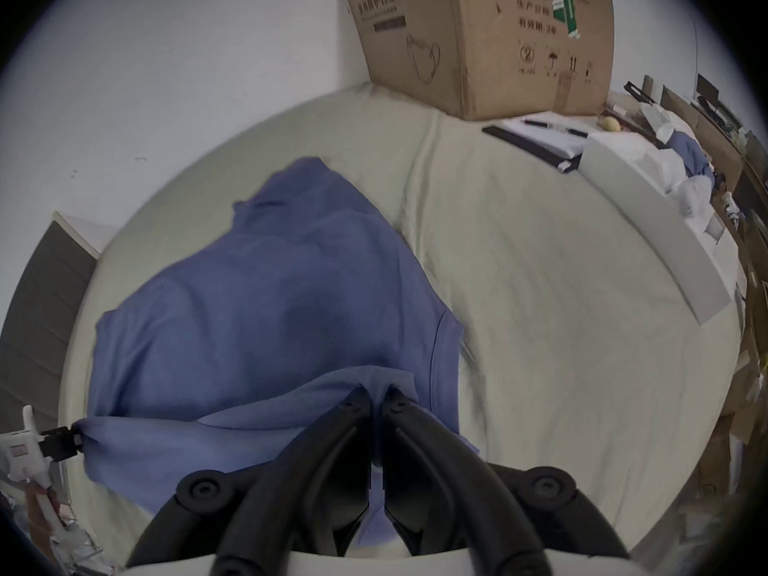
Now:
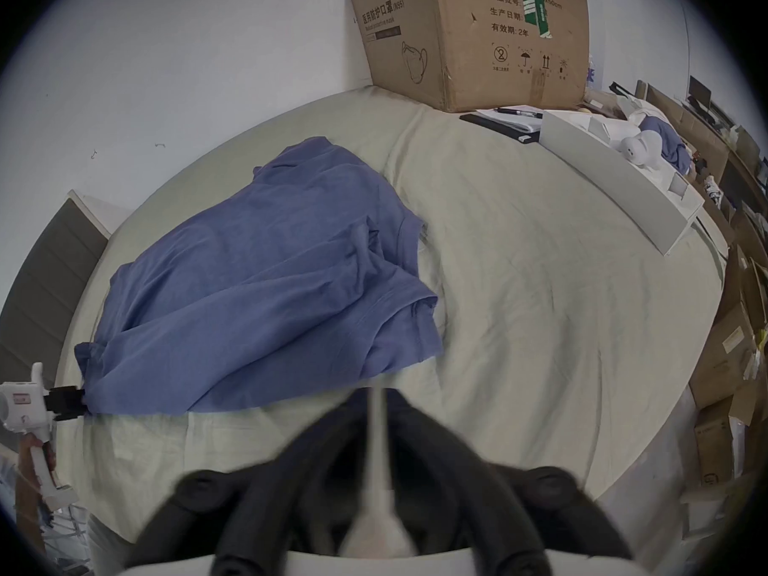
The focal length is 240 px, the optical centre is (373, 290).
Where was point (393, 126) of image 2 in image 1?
[403, 142]
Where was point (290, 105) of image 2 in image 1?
[280, 108]
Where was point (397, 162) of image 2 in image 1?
[418, 207]
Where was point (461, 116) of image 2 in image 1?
[484, 129]
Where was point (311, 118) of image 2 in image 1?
[302, 125]
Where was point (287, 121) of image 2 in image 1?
[276, 128]
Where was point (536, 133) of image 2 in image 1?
[576, 158]
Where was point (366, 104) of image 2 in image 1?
[366, 108]
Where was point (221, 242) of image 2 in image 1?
[200, 320]
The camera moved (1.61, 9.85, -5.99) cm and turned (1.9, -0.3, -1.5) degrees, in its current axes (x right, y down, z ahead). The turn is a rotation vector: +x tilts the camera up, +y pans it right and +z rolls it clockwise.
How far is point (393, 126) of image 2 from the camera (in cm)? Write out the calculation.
In image 1: (403, 142)
Lens distortion: too large to triangulate
Depth ≈ 39.5 cm
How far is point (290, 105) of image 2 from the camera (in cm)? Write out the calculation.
In image 1: (280, 108)
Lens distortion: too large to triangulate
Depth ≈ 73.8 cm
